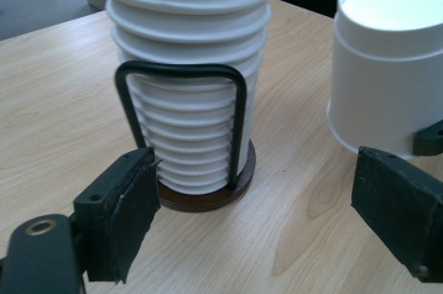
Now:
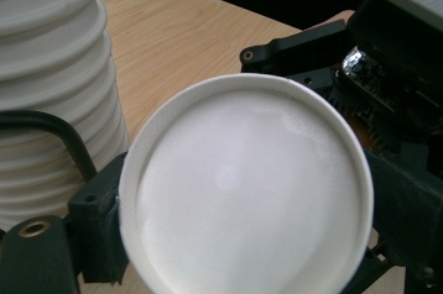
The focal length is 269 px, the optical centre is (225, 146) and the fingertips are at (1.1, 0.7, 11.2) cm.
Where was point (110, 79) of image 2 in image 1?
[261, 56]
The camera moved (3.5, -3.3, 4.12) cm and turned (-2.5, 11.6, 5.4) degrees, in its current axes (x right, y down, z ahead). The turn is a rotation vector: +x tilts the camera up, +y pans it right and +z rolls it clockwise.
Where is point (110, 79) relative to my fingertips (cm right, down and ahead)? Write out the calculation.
Match in image 1: (261, 56)
Lens distortion: small
Corrected for the turn = (261, 56) rotated by (2.5, -11.6, -5.4) degrees = (197, 43)
Disparity in x = 197 - 110 = 87 px
Pixels from centre = 197 - 225 = -28 px
Depth = (focal length * move right - pixels from centre * move ahead) / disparity = (269 * 3.5 - (-28) * 4.12) / 87 = (941.5 - (-115.36)) / 87 = 1056.86 / 87 = 12.1 cm
Right of the camera = (x - centre x) * depth / focal length = (110 - 225) * 12.1 / 269 = -5.2 cm
Down from the camera = (y - centre y) * depth / focal length = (79 - 146) * 12.1 / 269 = -3.0 cm
From the fingertips = (right, down, depth) - fingertips = (-5.2, -3.0, 12.1) - (1.1, 0.7, 11.2) = (-6.3, -3.7, 0.9) cm
Would the fingertips close on that exact spot? no
